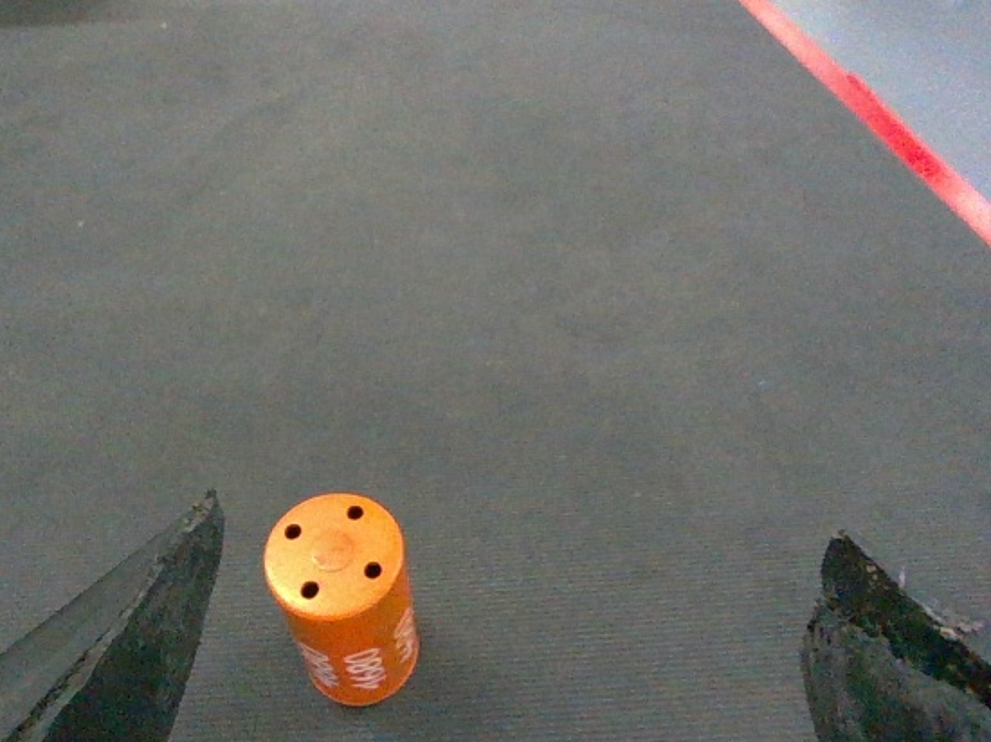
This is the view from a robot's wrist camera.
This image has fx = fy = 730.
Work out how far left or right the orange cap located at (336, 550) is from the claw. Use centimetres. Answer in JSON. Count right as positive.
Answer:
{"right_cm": -4.0}
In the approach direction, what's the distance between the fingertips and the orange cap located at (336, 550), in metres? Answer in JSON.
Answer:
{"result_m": 0.094}
